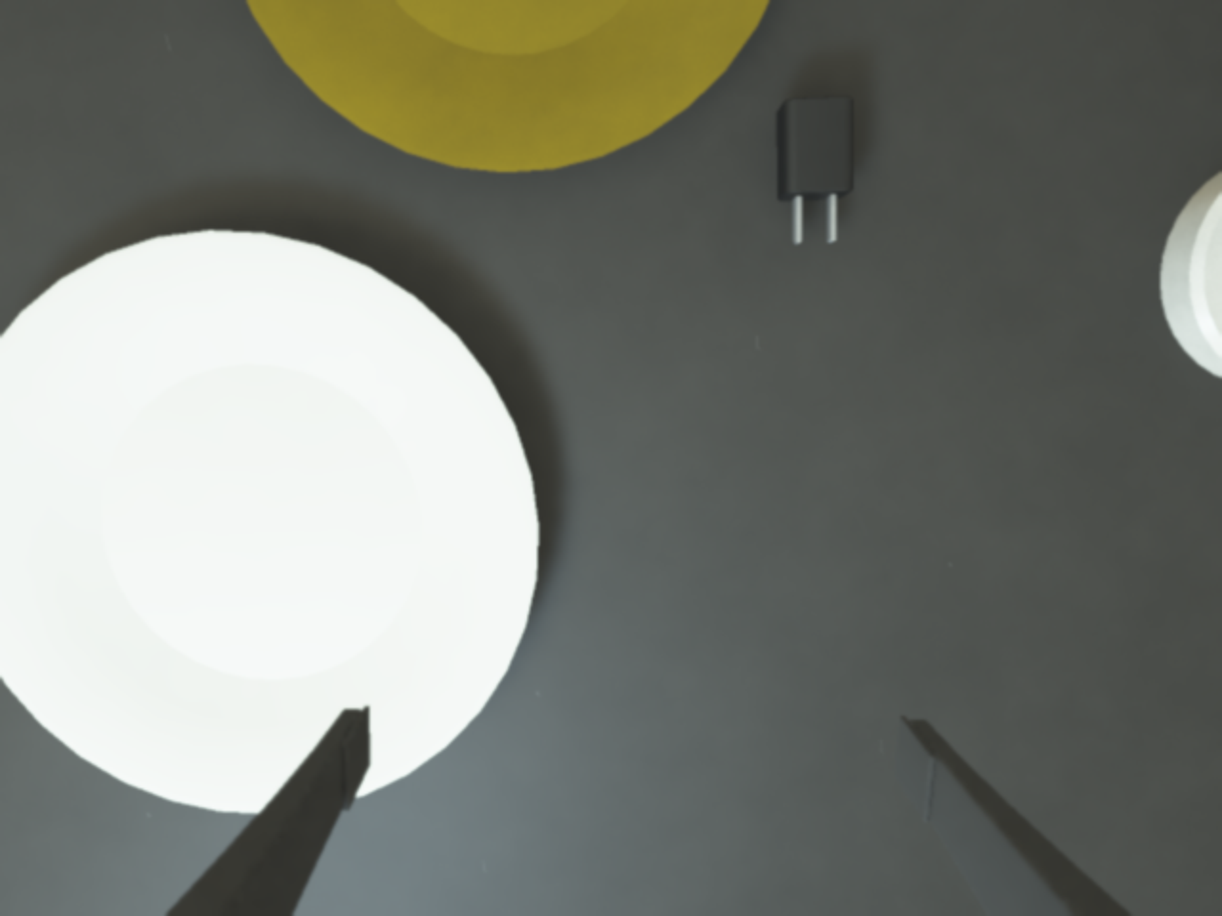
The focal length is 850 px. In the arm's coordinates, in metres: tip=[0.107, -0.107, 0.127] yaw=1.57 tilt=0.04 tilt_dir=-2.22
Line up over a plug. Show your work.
Plug: pixel (816, 155)
Where the gripper would land: (629, 518)
Error right in the picture: about 0.063 m
Error up in the picture: about 0.140 m
Picture right, in the arm's axes = (cos(yaw), sin(yaw)) = (cos(1.57), sin(1.57)) = (0.001, 1.000)
Picture up, in the arm's axes = (-sin(yaw), cos(yaw)) = (-1.000, 0.001)
Move = error right * picture right + error up * picture up = 0.063 * (0.001, 1.000) + 0.140 * (-1.000, 0.001) = (-0.140, 0.063) m
New position = tip + move = (0.107, -0.107) + (-0.140, 0.063) = (-0.033, -0.044) m
Distance to move = sqrt((-0.140)^2 + 0.063^2) = 0.154 m
Lined up to begin with (within 0.02 m)? 0.154 >= 0.02, so no
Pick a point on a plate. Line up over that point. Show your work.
Plate: pixel (252, 516)
Where the gripper would land: (629, 518)
Error right in the picture: about -0.152 m
Error up in the picture: about -0.003 m
Picture right, in the arm's axes = (cos(yaw), sin(yaw)) = (cos(1.57), sin(1.57)) = (0.001, 1.000)
Picture up, in the arm's axes = (-sin(yaw), cos(yaw)) = (-1.000, 0.001)
Move = error right * picture right + error up * picture up = -0.152 * (0.001, 1.000) + (-0.003) * (-1.000, 0.001) = (0.003, -0.152) m
New position = tip + move = (0.107, -0.107) + (0.003, -0.152) = (0.110, -0.259) m
Distance to move = sqrt(0.003^2 + (-0.152)^2) = 0.152 m
Lined up to begin with (within 0.02 m)? 0.152 >= 0.02, so no
